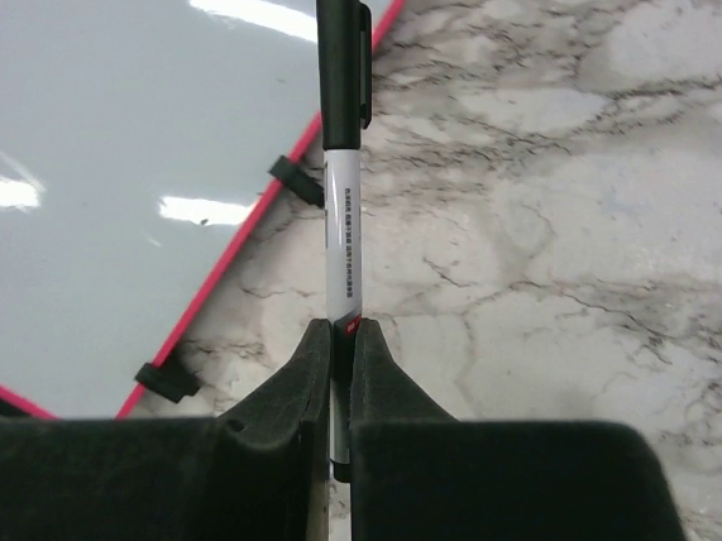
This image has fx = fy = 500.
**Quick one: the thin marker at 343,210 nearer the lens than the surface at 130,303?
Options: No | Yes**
Yes

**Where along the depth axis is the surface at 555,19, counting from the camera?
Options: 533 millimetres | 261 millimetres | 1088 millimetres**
261 millimetres

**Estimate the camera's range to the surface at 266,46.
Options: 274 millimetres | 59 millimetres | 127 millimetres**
274 millimetres

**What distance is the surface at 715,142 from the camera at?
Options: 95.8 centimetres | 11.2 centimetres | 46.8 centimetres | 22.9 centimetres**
22.9 centimetres

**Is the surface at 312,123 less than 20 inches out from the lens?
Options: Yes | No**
Yes

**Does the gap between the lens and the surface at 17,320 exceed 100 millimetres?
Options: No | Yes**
Yes

